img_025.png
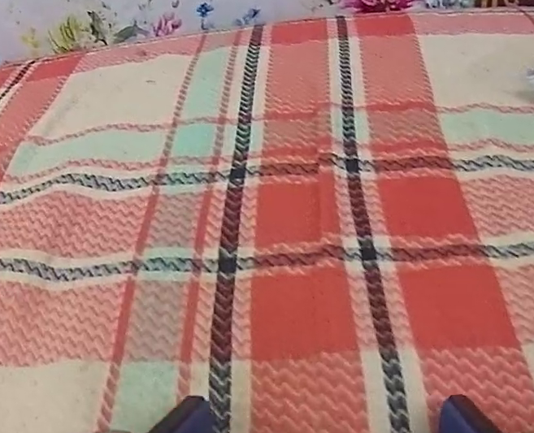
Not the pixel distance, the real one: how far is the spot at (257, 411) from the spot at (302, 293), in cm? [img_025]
about 4.3 centimeters
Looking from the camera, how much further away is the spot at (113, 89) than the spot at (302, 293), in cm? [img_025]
about 11.4 centimeters
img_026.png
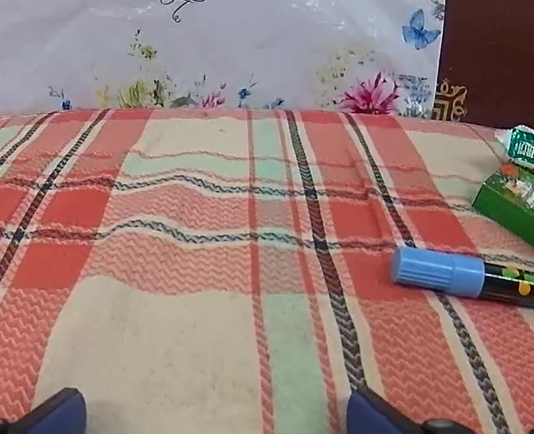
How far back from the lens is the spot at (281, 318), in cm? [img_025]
about 17.7 centimeters
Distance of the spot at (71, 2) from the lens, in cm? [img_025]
about 36.2 centimeters
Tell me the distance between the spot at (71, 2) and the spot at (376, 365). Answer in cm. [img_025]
about 31.2 centimeters
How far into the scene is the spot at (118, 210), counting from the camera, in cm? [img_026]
about 23.4 centimeters
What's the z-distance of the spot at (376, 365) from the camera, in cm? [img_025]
about 16.0 centimeters
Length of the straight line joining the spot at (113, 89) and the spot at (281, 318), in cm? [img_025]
about 17.3 centimeters
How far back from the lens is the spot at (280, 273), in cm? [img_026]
about 20.1 centimeters
